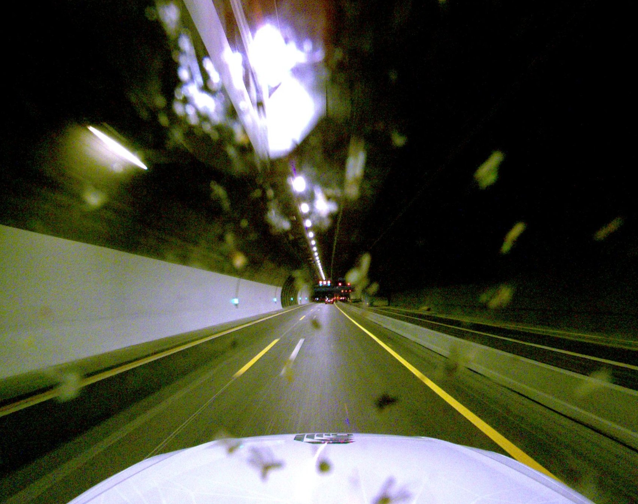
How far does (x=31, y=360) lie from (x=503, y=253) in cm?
2066

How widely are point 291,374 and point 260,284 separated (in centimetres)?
2822

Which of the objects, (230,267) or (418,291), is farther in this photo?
(418,291)

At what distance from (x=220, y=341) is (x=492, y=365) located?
9.44m

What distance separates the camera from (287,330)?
1664 centimetres

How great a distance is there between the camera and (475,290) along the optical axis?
24.8 m

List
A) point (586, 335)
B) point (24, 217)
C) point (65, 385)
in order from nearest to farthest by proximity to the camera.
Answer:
point (65, 385)
point (24, 217)
point (586, 335)

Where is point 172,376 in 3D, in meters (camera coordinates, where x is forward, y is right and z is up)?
(7.00, -2.94, -2.47)

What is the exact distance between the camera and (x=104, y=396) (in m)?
5.49

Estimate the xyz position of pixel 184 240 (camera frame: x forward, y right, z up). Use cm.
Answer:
(1521, -562, 41)

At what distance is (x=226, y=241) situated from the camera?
64.5ft

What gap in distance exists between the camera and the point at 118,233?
35.3 ft

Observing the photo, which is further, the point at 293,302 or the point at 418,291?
the point at 293,302

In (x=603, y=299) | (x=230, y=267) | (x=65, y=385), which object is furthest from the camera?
(x=230, y=267)

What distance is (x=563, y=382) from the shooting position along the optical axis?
14.4ft

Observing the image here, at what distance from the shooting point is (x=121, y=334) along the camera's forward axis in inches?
434

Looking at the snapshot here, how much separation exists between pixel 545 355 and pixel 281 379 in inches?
260

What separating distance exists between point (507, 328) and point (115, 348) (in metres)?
15.5

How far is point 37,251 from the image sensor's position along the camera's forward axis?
26.5 feet

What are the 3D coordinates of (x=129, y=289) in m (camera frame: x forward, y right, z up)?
(11.97, -6.31, -1.26)

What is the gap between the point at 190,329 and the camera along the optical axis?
54.3 feet

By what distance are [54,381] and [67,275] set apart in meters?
3.51

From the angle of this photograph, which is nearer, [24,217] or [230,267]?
[24,217]
